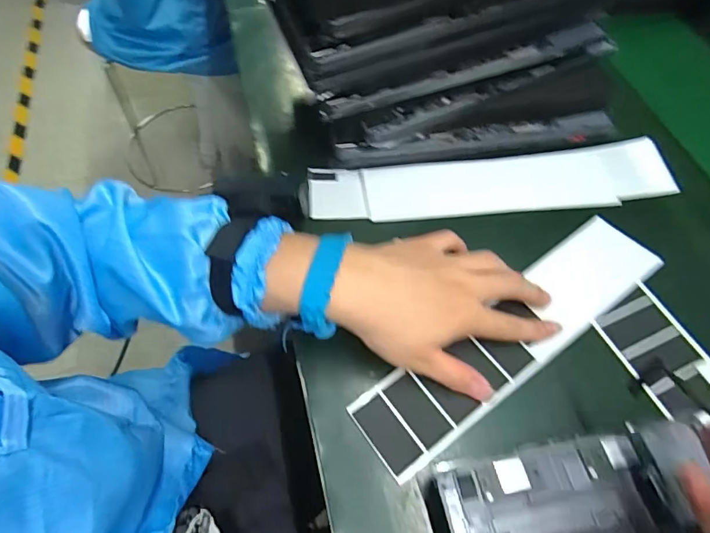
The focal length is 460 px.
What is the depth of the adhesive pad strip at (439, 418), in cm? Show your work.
Endpoints: (371, 448), (627, 235)
Physical size ≈ 24.8 cm
Size in the image = sqrt((627 - 371)^2 + (448 - 235)^2) = 333 px
Depth = focal length * physical size / size in the image = 460 * 24.8 / 333 = 34.3 cm
